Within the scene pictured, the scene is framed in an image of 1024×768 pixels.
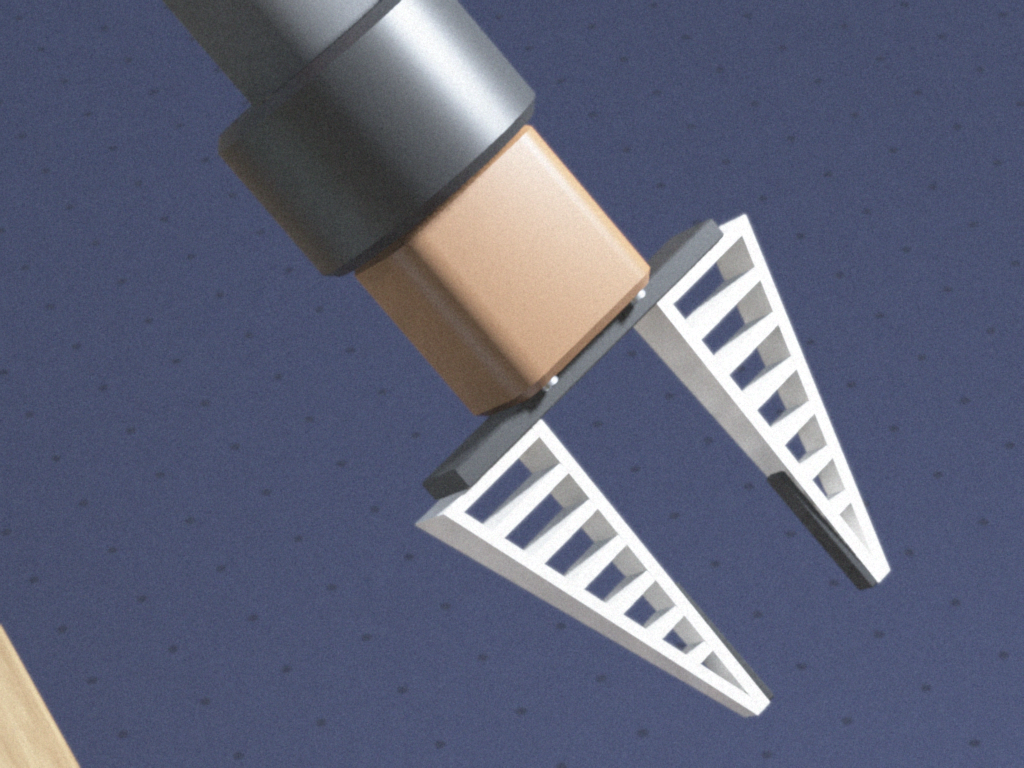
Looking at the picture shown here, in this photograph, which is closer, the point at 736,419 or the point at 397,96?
the point at 397,96

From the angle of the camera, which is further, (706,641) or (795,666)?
(795,666)

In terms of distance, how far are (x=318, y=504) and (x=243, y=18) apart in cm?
127.9

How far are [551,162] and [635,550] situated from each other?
0.098 meters

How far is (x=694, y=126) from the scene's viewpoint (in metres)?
2.349

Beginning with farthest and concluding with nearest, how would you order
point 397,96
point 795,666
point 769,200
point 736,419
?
point 769,200 → point 795,666 → point 736,419 → point 397,96

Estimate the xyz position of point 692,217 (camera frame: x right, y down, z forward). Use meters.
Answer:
(0.123, -0.113, 2.264)

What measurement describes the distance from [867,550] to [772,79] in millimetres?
1556

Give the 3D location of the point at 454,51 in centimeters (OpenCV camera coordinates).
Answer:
(-1.4, -8.0, 79.8)

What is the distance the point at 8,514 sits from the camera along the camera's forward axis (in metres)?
2.085

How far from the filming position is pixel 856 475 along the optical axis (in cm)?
204.0

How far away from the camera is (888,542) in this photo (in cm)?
199.0

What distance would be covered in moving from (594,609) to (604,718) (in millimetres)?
1089

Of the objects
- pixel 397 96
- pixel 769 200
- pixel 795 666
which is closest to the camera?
pixel 397 96

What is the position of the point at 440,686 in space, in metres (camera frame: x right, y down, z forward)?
(-0.041, 0.175, 1.928)

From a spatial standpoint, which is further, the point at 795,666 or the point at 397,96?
the point at 795,666

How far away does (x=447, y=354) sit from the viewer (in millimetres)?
819

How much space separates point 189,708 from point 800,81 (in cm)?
72.1

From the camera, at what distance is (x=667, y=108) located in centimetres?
236.9

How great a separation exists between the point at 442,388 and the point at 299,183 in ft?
4.422

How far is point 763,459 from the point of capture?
852mm

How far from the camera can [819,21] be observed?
2.440 m

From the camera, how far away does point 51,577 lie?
6.674 feet
